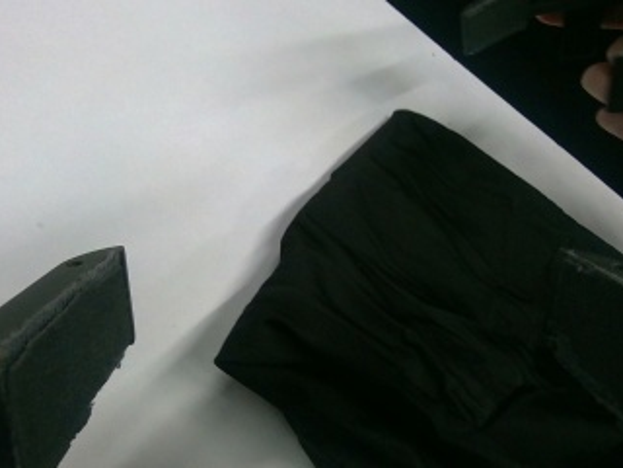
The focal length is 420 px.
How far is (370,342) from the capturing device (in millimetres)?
153

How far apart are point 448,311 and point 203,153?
0.413 ft

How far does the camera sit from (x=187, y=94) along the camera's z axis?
200mm

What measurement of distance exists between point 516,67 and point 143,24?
357 mm

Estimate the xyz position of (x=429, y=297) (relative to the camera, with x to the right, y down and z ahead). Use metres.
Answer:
(0.050, 0.027, 0.183)

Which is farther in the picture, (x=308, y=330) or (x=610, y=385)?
(x=308, y=330)

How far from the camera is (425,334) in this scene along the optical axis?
168 mm

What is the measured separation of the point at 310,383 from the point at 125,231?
0.080m

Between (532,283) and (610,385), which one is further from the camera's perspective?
(532,283)

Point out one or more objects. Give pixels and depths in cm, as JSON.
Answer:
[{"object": "cloth", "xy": [431, 322], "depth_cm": 17.3}]

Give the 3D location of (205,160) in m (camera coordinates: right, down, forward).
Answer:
(-0.046, -0.031, 0.180)

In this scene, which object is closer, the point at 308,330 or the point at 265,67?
the point at 308,330

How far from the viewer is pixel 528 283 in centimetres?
22.2

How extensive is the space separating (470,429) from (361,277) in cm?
6.6

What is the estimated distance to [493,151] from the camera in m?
0.318

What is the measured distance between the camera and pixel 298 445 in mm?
129

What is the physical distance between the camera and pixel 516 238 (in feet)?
0.799

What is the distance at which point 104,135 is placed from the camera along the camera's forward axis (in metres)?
0.163
